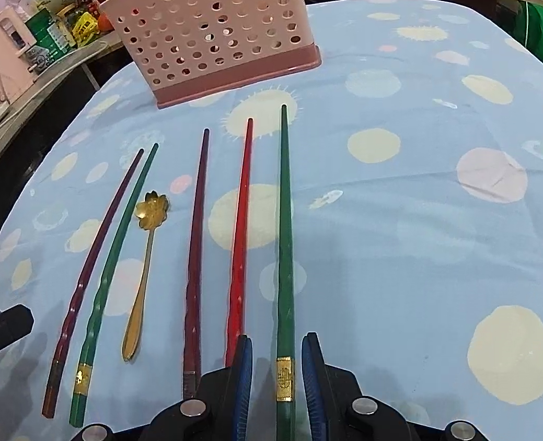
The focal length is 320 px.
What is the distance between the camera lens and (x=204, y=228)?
0.652 ft

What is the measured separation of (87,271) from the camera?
0.209 metres

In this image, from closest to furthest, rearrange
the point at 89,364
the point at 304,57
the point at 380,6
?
the point at 89,364, the point at 304,57, the point at 380,6

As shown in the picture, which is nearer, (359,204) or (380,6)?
(359,204)

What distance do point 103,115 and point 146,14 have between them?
0.200 metres

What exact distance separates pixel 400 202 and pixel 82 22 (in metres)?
1.162

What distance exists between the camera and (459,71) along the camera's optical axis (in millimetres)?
241

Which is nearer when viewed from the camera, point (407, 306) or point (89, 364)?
point (407, 306)

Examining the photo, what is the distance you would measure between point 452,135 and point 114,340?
0.829 feet

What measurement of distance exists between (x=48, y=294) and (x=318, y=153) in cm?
23.2

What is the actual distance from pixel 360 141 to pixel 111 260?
0.190 meters

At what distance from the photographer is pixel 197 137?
0.885 feet

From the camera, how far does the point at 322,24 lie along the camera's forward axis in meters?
0.384

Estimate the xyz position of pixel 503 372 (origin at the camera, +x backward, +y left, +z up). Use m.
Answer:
(-0.100, -0.100, -0.061)

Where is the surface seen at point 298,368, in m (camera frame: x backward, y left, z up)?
(-0.131, -0.012, -0.065)

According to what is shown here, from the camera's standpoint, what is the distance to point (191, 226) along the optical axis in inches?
8.03

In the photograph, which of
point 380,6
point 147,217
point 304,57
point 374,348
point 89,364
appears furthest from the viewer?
point 380,6

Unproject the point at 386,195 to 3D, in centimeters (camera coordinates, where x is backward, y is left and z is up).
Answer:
(-17.5, -6.5, 1.6)

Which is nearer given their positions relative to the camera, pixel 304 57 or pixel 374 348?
pixel 374 348

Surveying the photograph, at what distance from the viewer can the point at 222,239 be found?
0.622 feet

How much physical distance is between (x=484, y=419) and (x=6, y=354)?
329 millimetres

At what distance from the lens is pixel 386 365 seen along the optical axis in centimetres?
12.0

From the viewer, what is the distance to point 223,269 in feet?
0.576
